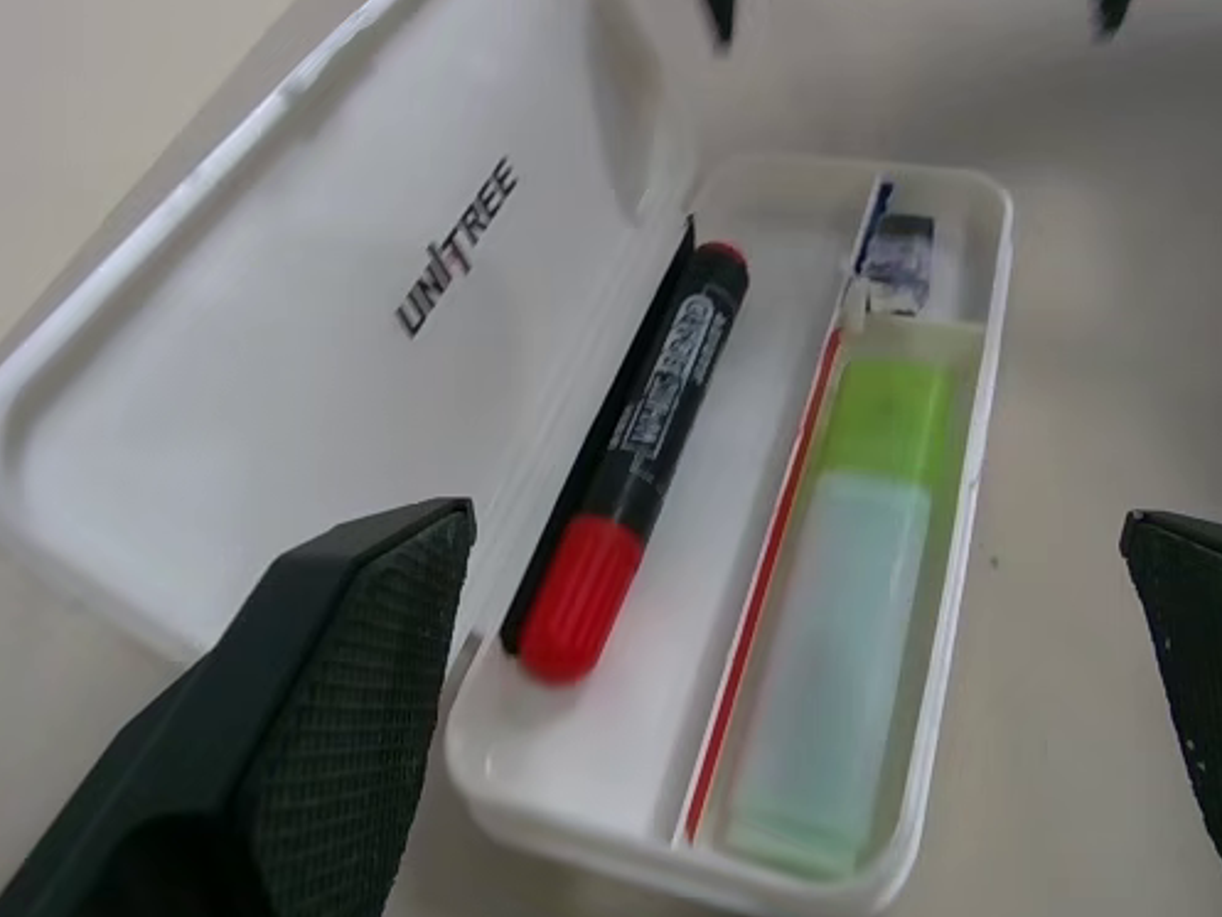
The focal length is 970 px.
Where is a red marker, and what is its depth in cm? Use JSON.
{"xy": [598, 551], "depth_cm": 19.7}
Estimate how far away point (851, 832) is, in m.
0.17
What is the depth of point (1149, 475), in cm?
21.7
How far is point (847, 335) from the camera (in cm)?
24.3
